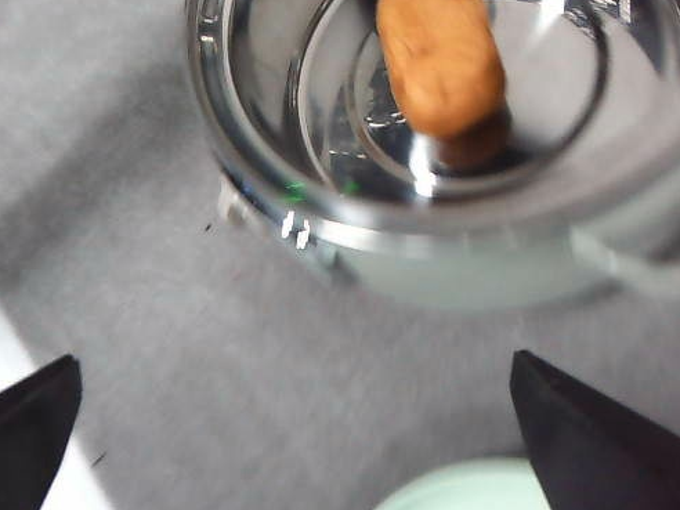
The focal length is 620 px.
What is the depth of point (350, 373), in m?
0.350
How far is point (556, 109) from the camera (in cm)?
32.3
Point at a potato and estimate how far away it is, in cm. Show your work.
Position in the image: (441, 50)
Endpoints: (387, 67), (491, 37)
Apparent size = √((491 - 387)² + (67 - 37)²) = 108 px
Physical size ≈ 4.8 cm
Distance from the camera = focal length × physical size / apparent size = 620 × 4.8 / 108 = 27.6 cm
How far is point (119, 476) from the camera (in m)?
0.386
